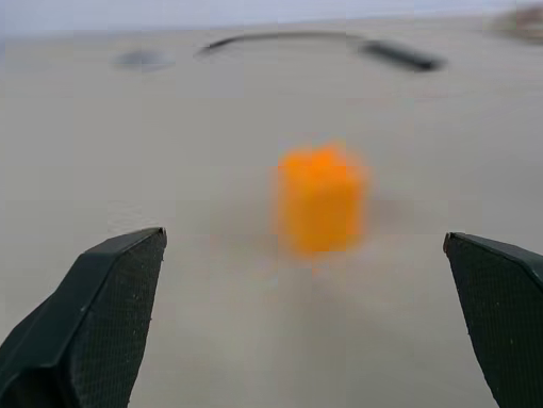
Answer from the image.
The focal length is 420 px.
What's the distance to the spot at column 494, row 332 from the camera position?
The spot at column 494, row 332 sits 3.1 inches from the camera.

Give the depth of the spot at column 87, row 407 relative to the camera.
Relative to the camera, the spot at column 87, row 407 sits at a depth of 2.4 inches.

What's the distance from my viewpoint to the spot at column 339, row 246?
The spot at column 339, row 246 lies at roughly 7.6 inches from the camera.

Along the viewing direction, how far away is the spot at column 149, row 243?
The distance from the camera to the spot at column 149, row 243 is 3.6 inches.

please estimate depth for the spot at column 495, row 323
The range from the camera to the spot at column 495, row 323 is 3.1 inches.

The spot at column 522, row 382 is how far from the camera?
In camera coordinates, the spot at column 522, row 382 has a depth of 2.7 inches.

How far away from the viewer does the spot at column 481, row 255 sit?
In this image, the depth of the spot at column 481, row 255 is roughly 3.3 inches.

